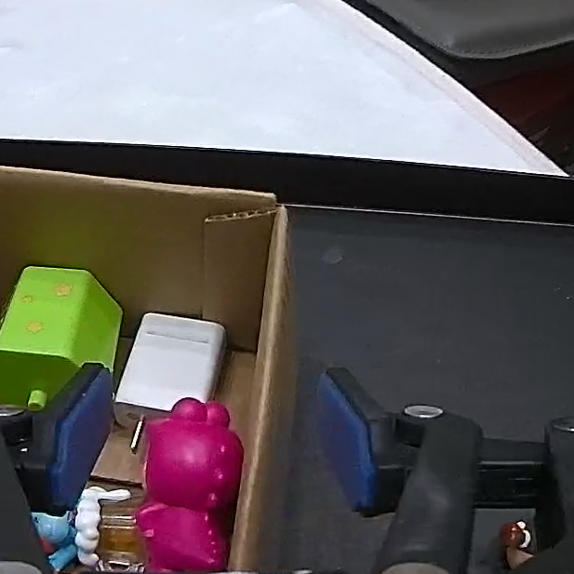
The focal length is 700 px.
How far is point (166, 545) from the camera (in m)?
0.215
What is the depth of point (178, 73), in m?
0.463
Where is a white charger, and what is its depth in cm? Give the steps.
Position in the image: (171, 359)
Edges: (125, 365), (216, 388)
Size in pixels = √((216 - 125)² + (388 - 365)²) = 94 px
Actual size ≈ 3.7 cm
Distance from the camera = focal length · actual size / size in pixels = 700 · 3.7 / 94 = 27.6 cm
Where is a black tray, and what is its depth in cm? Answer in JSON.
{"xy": [472, 325], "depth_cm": 31.0}
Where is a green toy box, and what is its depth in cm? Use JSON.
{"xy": [49, 334], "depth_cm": 24.6}
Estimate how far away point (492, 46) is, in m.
0.531
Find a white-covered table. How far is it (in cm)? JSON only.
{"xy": [8, 46], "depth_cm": 50.2}
